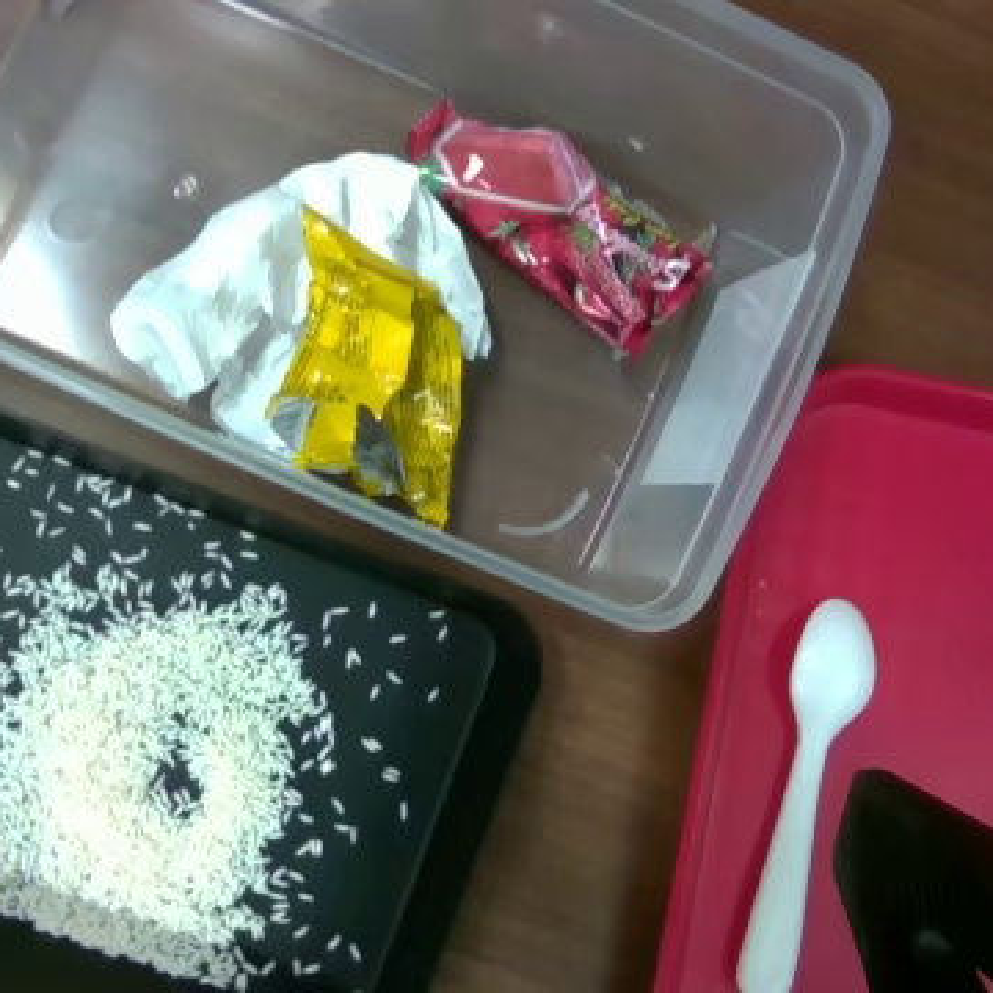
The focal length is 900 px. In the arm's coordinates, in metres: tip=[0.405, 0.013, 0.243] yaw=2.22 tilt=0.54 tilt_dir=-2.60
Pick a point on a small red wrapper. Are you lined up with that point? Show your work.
Small red wrapper: pixel (580, 238)
Going straight down, the gripper lands at: (367, 635)
Offset right in the image ~ 0.076 m
Offset up in the image ~ 0.150 m
Image right, in the arm's axes = (cos(yaw), sin(yaw)) = (cos(2.22), sin(2.22)) = (-0.605, 0.797)
Image up, in the arm's axes = (-sin(yaw), cos(yaw)) = (-0.797, -0.605)
Move = offset right * image right + offset up * image up = 0.076 * (-0.605, 0.797) + 0.150 * (-0.797, -0.605) = (-0.166, -0.030) m
Goal = tip + move = (0.405, 0.013) + (-0.166, -0.030) = (0.239, -0.017) m
Length of the move = sqrt((-0.166)**2 + (-0.030)**2) = 0.169 m
Lined up (within 0.02 m)? 0.169 >= 0.02, so no
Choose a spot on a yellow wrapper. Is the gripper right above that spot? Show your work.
Yellow wrapper: pixel (365, 409)
Going straight down, the gripper lands at: (367, 635)
Offset right in the image ~ -0.003 m
Offset up in the image ~ 0.081 m
Image right, in the arm's axes = (cos(yaw), sin(yaw)) = (cos(2.22), sin(2.22)) = (-0.605, 0.797)
Image up, in the arm's axes = (-sin(yaw), cos(yaw)) = (-0.797, -0.605)
Move = offset right * image right + offset up * image up = -0.003 * (-0.605, 0.797) + 0.081 * (-0.797, -0.605) = (-0.063, -0.051) m
Goal = tip + move = (0.405, 0.013) + (-0.063, -0.051) = (0.342, -0.038) m
Length of the move = sqrt((-0.063)**2 + (-0.051)**2) = 0.081 m
Lined up (within 0.02 m)? 0.081 >= 0.02, so no
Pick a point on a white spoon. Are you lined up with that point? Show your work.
White spoon: pixel (837, 652)
Going straight down, the gripper lands at: (367, 635)
Offset right in the image ~ 0.182 m
Offset up in the image ~ -0.005 m
Image right, in the arm's axes = (cos(yaw), sin(yaw)) = (cos(2.22), sin(2.22)) = (-0.605, 0.797)
Image up, in the arm's axes = (-sin(yaw), cos(yaw)) = (-0.797, -0.605)
Move = offset right * image right + offset up * image up = 0.182 * (-0.605, 0.797) + (-0.005) * (-0.797, -0.605) = (-0.106, 0.148) m
Goal = tip + move = (0.405, 0.013) + (-0.106, 0.148) = (0.299, 0.161) m
Length of the move = sqrt((-0.106)**2 + 0.148**2) = 0.182 m
Lined up (within 0.02 m)? 0.182 >= 0.02, so no
